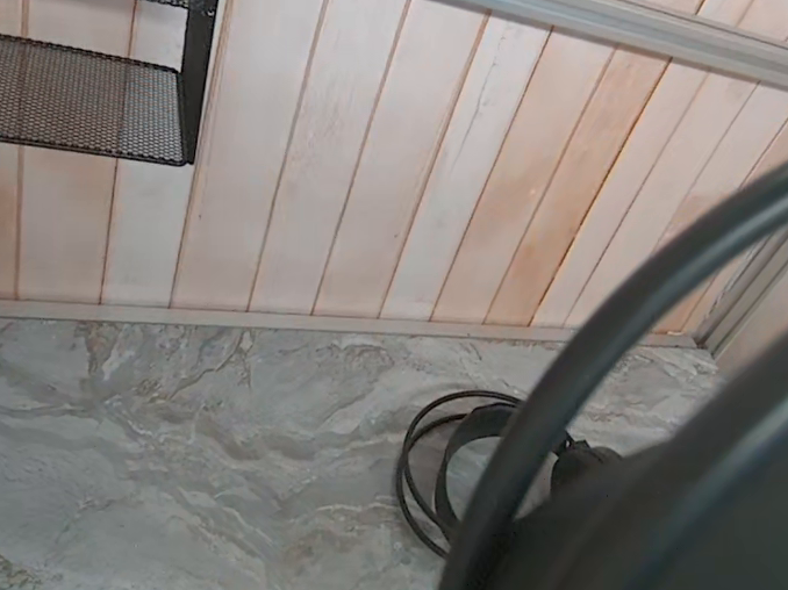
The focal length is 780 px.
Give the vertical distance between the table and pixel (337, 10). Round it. 12 inches
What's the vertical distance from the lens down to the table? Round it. 23 inches
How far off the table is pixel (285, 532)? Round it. 0 inches
